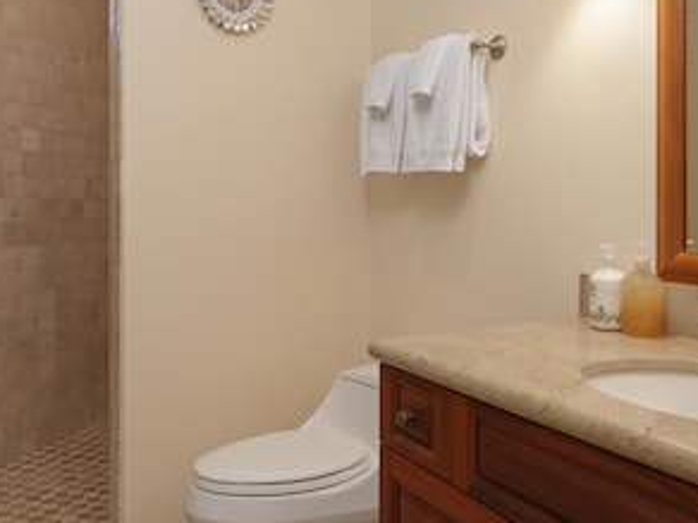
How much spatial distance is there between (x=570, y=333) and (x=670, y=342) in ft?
0.57

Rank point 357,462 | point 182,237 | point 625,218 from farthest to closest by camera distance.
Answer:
point 182,237 → point 357,462 → point 625,218

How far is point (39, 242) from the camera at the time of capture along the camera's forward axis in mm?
3002

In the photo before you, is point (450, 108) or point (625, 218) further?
point (450, 108)

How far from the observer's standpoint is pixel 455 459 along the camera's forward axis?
1049 mm

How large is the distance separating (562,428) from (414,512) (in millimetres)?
420

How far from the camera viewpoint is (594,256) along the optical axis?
1473 millimetres

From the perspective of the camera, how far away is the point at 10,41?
9.12 feet

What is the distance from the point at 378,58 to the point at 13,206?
1657 mm

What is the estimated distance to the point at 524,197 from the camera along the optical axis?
166cm

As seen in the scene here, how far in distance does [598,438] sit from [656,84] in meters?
0.82

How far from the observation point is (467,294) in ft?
6.17

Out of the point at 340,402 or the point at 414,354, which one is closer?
the point at 414,354

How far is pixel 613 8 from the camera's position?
1390 mm

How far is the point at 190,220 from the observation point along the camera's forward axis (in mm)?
2076

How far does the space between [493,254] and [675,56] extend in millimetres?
684

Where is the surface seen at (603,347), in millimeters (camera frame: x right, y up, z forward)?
(439, -145, 1179)

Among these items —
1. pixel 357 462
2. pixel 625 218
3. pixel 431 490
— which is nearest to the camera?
pixel 431 490

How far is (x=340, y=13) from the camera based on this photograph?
2.24m

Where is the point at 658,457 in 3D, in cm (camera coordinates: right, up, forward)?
(32, -20, 71)

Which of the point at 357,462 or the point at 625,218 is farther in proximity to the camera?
the point at 357,462

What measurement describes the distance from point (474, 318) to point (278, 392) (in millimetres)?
749

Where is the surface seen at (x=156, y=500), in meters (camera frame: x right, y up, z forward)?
(-0.56, -0.69, 2.09)
